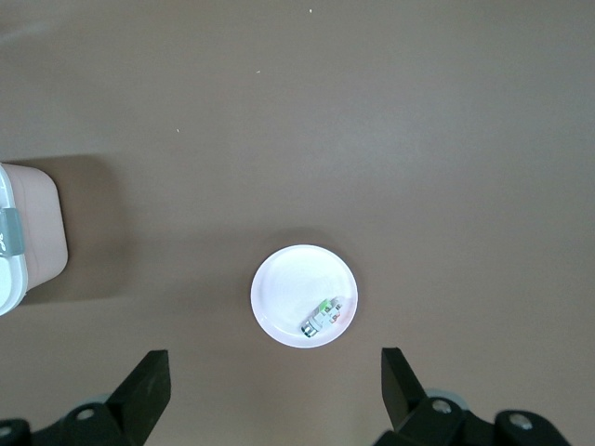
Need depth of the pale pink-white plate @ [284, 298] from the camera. 63.5 centimeters.
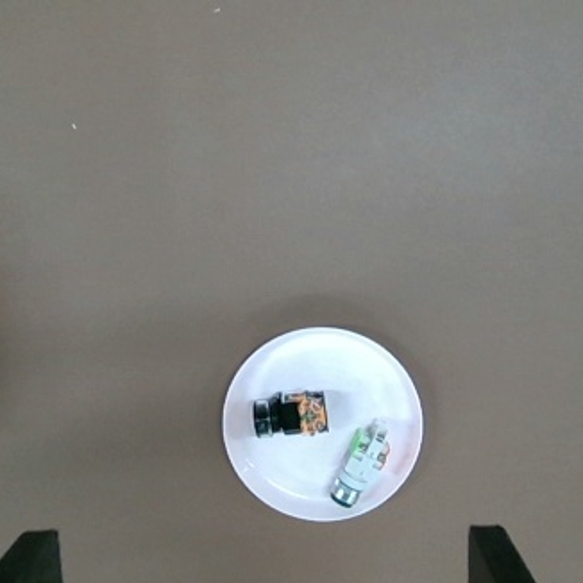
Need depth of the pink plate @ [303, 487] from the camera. 65.9 centimeters.
